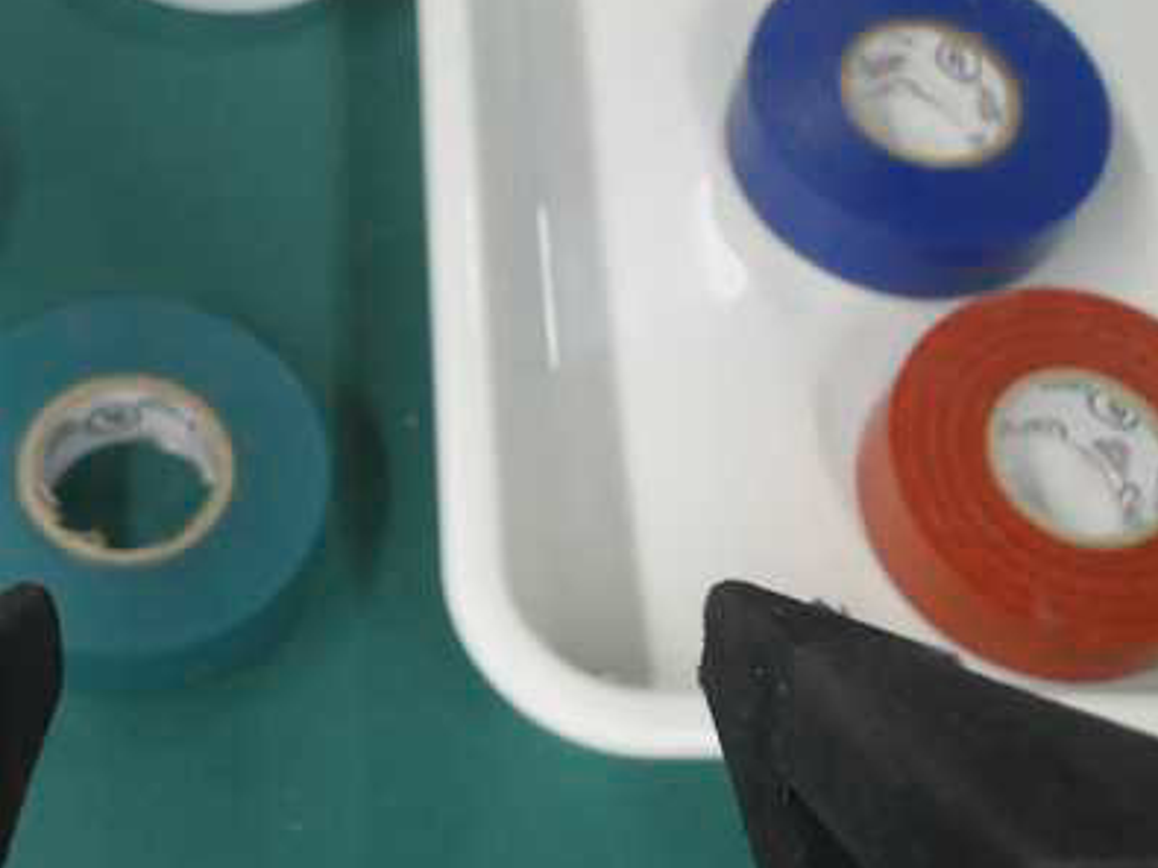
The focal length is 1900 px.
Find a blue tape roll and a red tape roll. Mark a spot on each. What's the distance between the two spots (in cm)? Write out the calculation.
Blue tape roll: pixel (919, 109), depth ~ 39.3 cm
Red tape roll: pixel (1068, 476), depth ~ 36.1 cm
Difference across the image ~ 8.0 cm
Depth difference = 39.3 - 36.1 = 3.2 cm
Total distance = sqrt(difference across the image**2 + depth difference**2) = sqrt(8.0**2 + 3.2**2) = 8.6 cm
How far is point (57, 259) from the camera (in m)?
0.367
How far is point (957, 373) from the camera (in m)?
0.352
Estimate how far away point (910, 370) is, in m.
0.352
